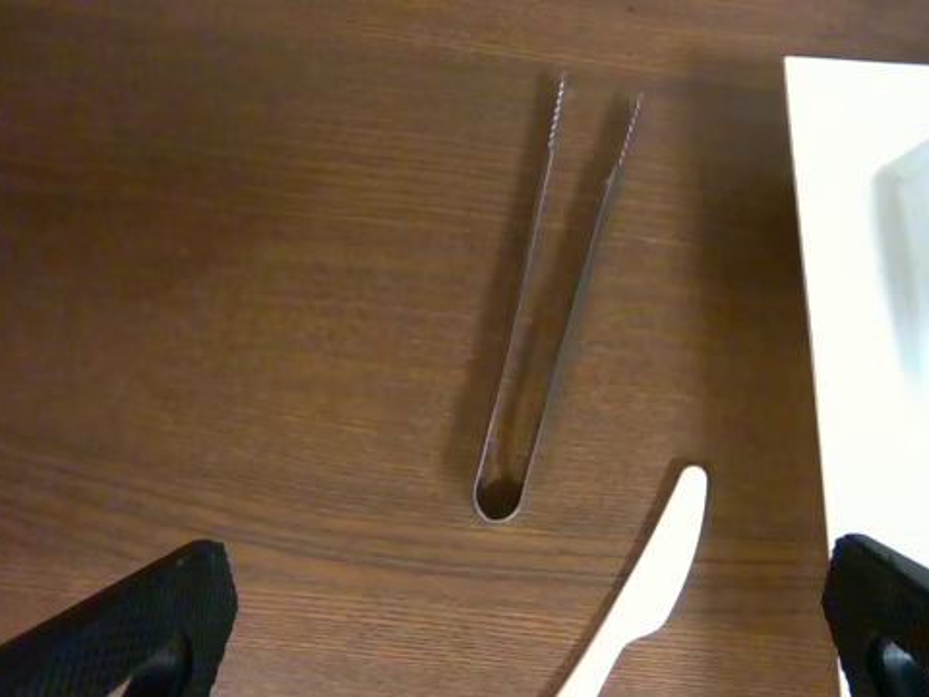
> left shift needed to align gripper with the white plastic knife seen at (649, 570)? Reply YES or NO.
NO
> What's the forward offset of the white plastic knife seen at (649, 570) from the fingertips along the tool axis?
136 millimetres
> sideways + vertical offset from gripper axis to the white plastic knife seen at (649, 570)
right by 51 millimetres, down by 137 millimetres
